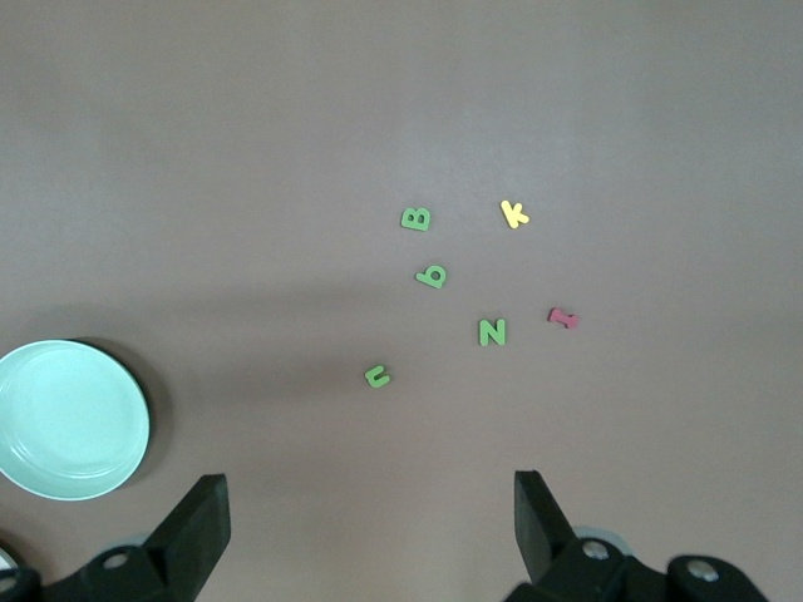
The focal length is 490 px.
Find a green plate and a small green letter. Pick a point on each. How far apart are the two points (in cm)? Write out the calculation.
Green plate: at (73, 410), depth ~ 58.3 cm
Small green letter: at (486, 331), depth ~ 57.9 cm
Difference in the image plane ~ 50.8 cm
Depth difference = 58.3 - 57.9 = 0.4 cm
Straight-line distance = sqrt(difference in the image plane**2 + depth difference**2) = sqrt(50.8**2 + 0.4**2) = 50.8 cm
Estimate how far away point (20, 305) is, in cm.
56.9
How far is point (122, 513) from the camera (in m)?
0.612
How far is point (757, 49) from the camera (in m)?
0.539
